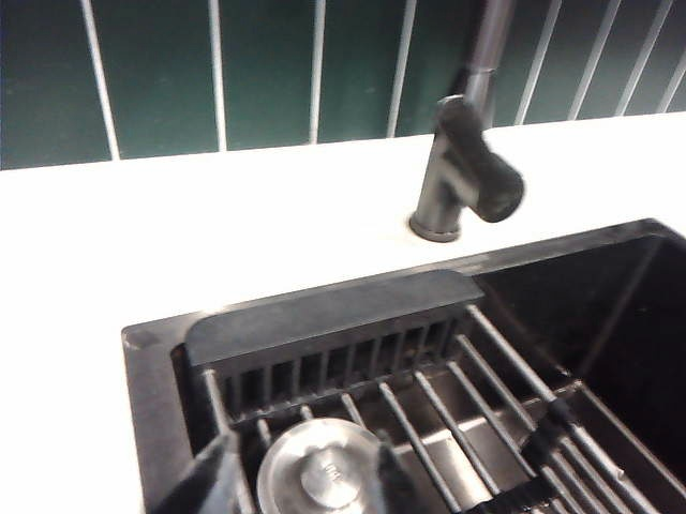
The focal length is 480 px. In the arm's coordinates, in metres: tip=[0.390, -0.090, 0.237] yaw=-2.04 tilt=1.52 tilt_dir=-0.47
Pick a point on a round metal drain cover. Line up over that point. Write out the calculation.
Round metal drain cover: at (322, 471)
Where the gripper would land: below the picture
Error right in the picture ~ -0.001 m
Error up in the picture ~ 0.119 m
Picture right, in the arm's axes = (cos(yaw), sin(yaw)) = (cos(-2.04), sin(-2.04)) = (-0.452, -0.892)
Picture up, in the arm's axes = (-sin(yaw), cos(yaw)) = (0.892, -0.452)
Move = error right * picture right + error up * picture up = -0.001 * (-0.452, -0.892) + 0.119 * (0.892, -0.452) = (0.107, -0.053) m
Target = tip + move = (0.390, -0.090) + (0.107, -0.053) = (0.497, -0.143) m
Length of the move = sqrt(0.107**2 + (-0.053)**2) = 0.119 m
Lined up to begin with (within 0.02 m)? 0.119 >= 0.02, so no
